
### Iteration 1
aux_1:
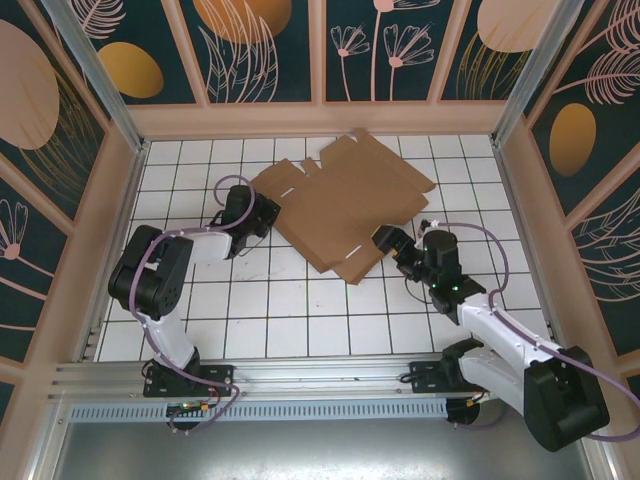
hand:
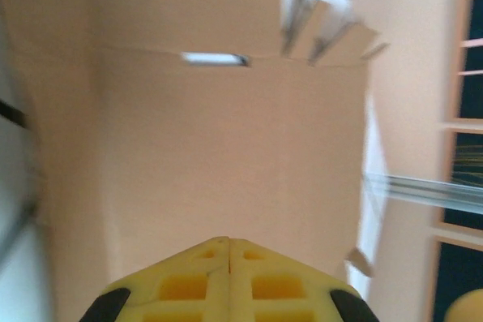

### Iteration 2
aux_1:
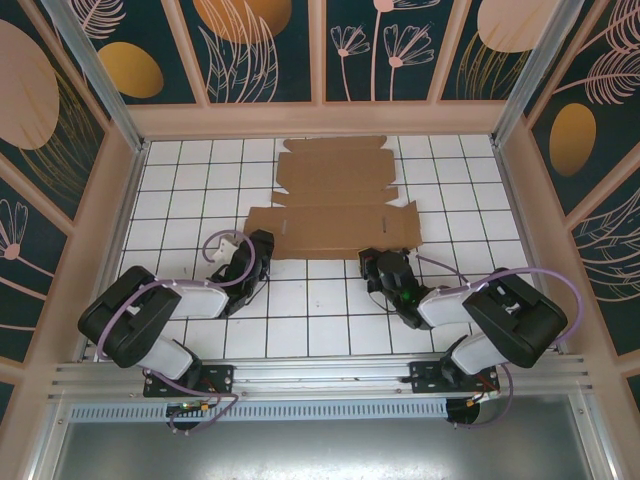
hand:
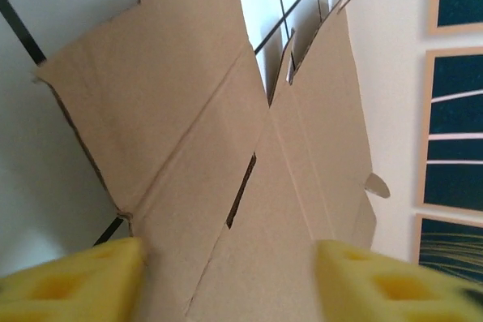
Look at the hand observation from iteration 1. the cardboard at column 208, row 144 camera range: 0.181 metres
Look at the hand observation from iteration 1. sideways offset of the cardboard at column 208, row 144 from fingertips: 0.010 metres to the left
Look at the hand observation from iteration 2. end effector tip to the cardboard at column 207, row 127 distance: 0.089 metres
